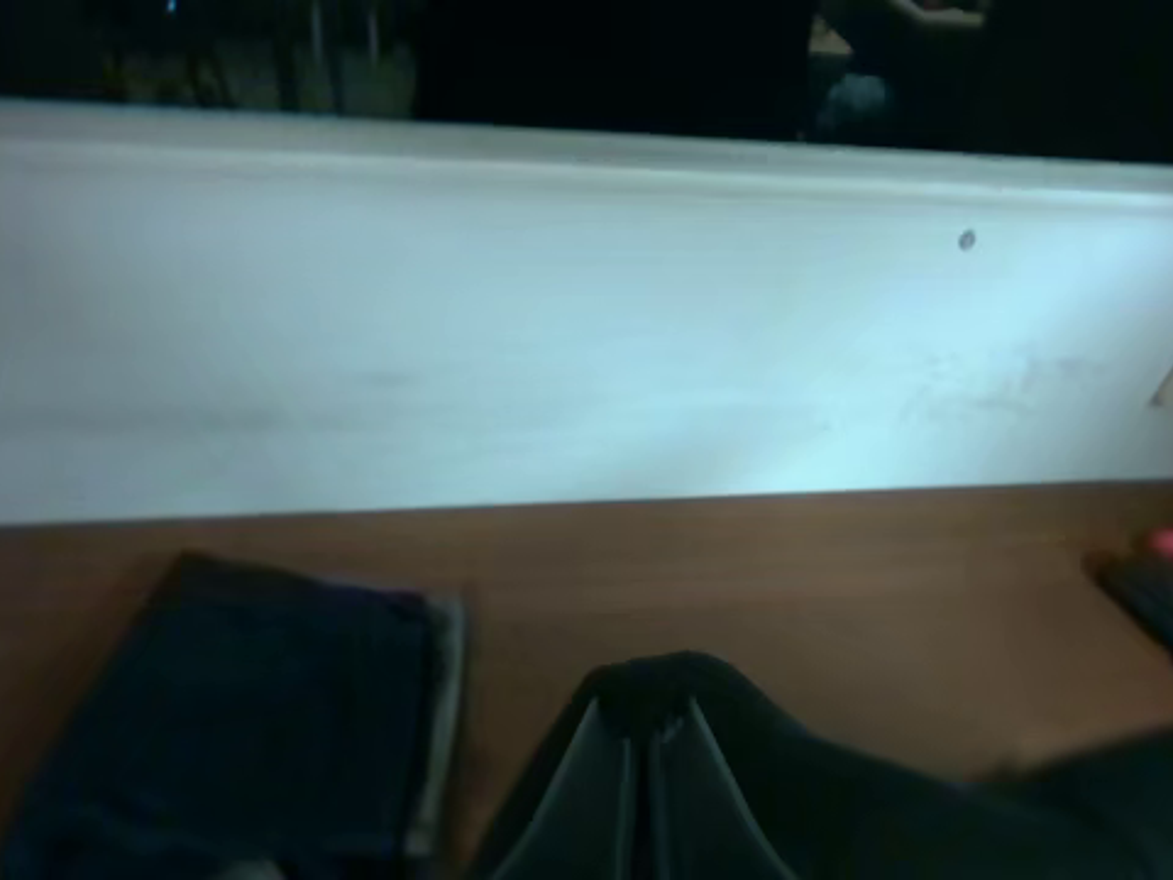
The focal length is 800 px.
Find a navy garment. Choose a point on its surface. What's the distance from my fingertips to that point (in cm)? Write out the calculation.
Where the fingertips would meet: pixel (645, 721), depth ≈ 9.5 cm
Navy garment: pixel (235, 756), depth ≈ 52.6 cm
Forward = object depth − fingertip depth = 52.6 − 9.5 = 43.1 cm
Right of the fingertips ≈ -27.8 cm
Down from the fingertips ≈ 17.7 cm
Straight-line distance = √(forward² + right² + down²) = √(43.1² + (-27.8)² + 17.7²) = 54.3 cm
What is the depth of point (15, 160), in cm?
54.9
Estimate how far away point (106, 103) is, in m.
0.62
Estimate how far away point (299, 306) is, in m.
0.66
